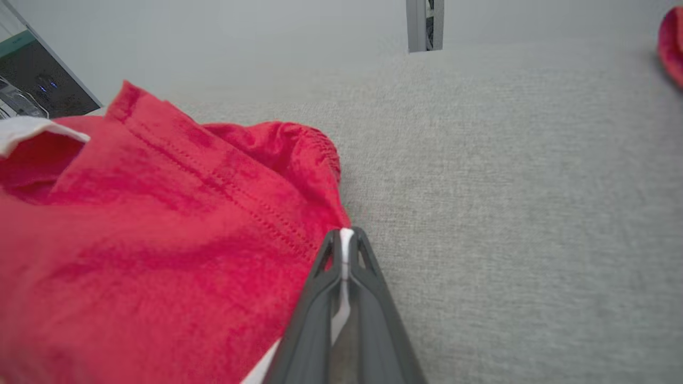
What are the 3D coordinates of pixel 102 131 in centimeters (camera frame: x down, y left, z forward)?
(-3.6, 10.5, 11.3)

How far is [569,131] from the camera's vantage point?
0.468 feet

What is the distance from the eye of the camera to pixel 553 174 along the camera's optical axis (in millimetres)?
127

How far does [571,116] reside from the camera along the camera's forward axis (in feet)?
0.492

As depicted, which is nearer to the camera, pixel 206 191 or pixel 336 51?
pixel 206 191

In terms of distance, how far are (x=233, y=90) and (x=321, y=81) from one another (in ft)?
0.373

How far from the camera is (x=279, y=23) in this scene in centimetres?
53.6

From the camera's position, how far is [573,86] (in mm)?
169

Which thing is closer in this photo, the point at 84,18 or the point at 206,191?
the point at 206,191

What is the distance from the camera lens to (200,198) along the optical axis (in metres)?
0.118

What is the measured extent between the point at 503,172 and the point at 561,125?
5.4cm

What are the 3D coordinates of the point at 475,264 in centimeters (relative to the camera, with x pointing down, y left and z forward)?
(2.1, -5.6, 10.9)

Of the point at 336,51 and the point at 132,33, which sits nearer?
the point at 336,51

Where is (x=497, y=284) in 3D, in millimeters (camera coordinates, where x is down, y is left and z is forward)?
(28, -62, 102)

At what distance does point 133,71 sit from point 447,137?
0.907m

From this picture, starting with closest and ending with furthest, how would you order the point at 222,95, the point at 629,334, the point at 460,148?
the point at 629,334 < the point at 460,148 < the point at 222,95

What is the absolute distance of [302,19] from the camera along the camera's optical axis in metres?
0.520

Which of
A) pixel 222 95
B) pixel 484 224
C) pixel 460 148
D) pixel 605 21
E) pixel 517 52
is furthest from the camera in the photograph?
pixel 605 21

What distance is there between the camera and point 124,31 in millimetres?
615

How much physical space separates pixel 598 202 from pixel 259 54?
67.3cm

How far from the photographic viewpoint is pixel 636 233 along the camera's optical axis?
102 millimetres

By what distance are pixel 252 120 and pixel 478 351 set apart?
0.751 feet
